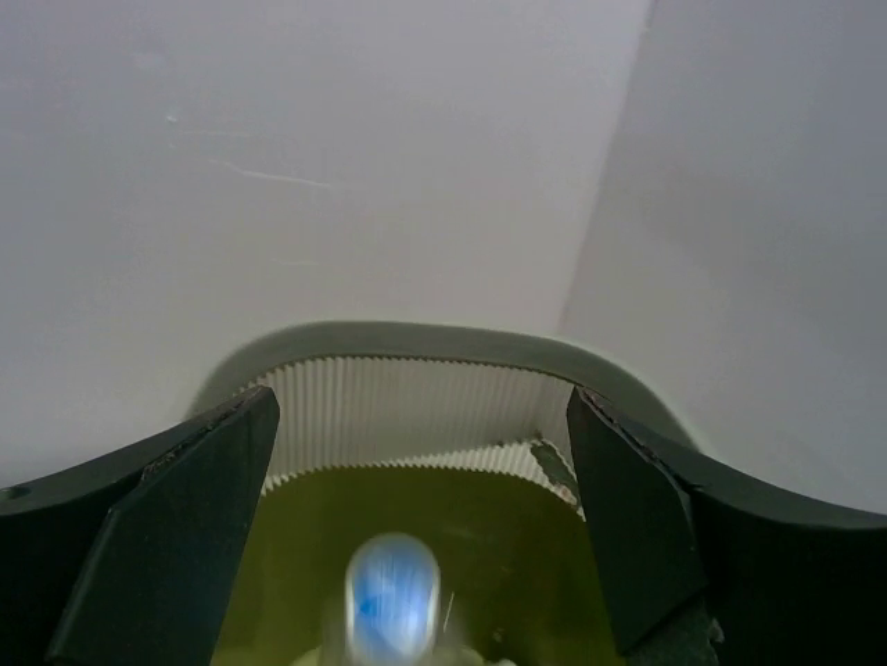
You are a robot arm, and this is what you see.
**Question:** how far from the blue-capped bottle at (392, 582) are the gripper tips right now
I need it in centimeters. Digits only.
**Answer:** 28.2

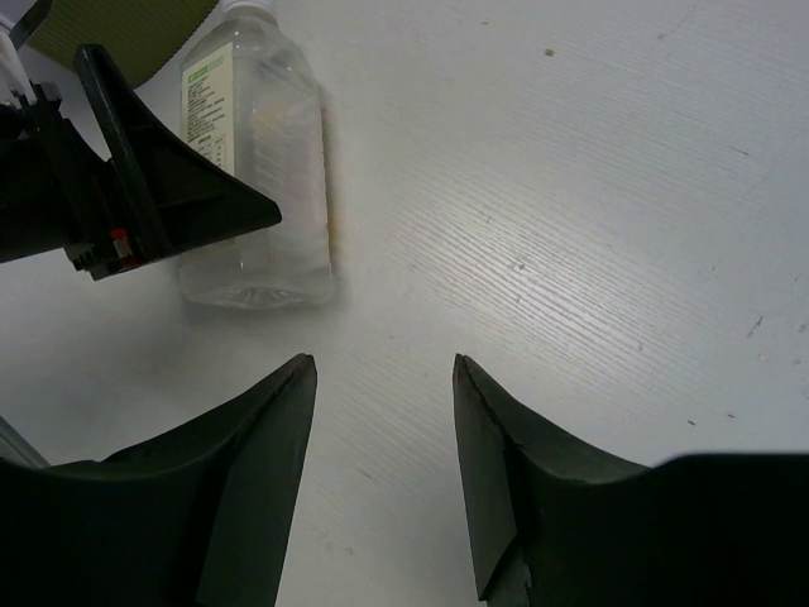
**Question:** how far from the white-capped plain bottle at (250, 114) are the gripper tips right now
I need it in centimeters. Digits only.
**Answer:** 24.9

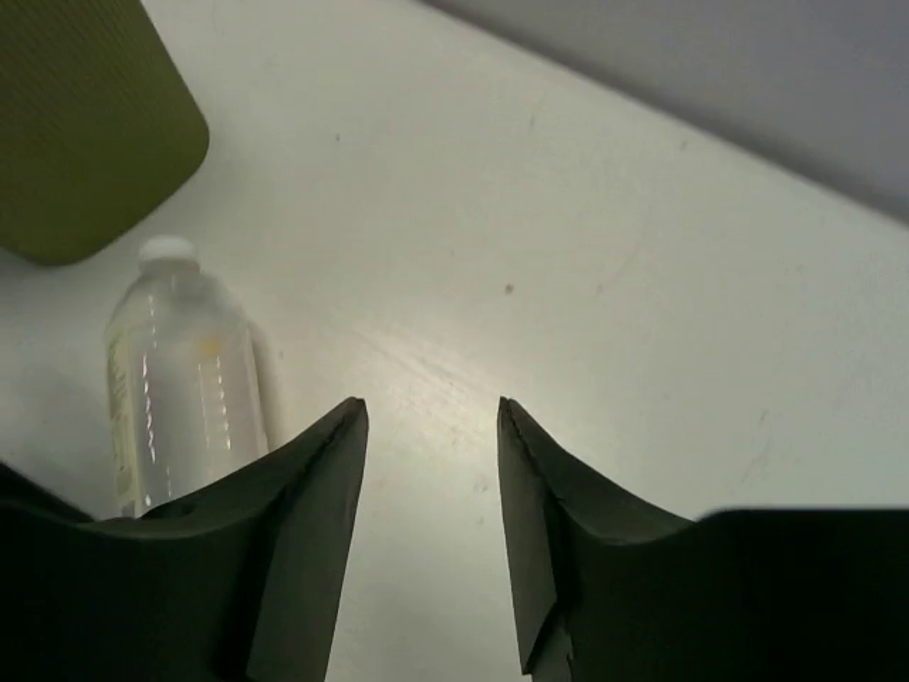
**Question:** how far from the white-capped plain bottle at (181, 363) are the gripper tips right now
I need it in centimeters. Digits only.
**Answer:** 27.0

